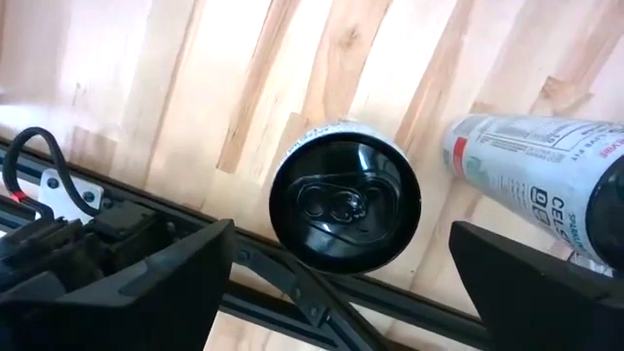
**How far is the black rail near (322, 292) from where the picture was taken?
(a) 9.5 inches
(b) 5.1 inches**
(a) 9.5 inches

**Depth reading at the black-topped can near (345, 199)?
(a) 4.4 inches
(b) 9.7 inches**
(a) 4.4 inches

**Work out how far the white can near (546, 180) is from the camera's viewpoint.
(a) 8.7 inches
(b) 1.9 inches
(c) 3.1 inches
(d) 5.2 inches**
(d) 5.2 inches

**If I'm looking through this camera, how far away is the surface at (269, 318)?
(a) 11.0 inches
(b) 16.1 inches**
(a) 11.0 inches

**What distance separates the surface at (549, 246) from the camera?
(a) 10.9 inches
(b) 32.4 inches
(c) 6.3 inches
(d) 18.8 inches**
(a) 10.9 inches

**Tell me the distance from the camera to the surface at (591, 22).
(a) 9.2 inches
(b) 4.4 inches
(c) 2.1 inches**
(a) 9.2 inches

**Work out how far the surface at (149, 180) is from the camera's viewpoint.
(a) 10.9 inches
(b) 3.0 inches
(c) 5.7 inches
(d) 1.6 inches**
(a) 10.9 inches

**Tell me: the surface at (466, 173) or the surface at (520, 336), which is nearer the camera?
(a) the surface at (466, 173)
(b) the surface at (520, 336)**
(b) the surface at (520, 336)

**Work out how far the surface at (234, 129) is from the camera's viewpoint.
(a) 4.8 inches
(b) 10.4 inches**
(b) 10.4 inches

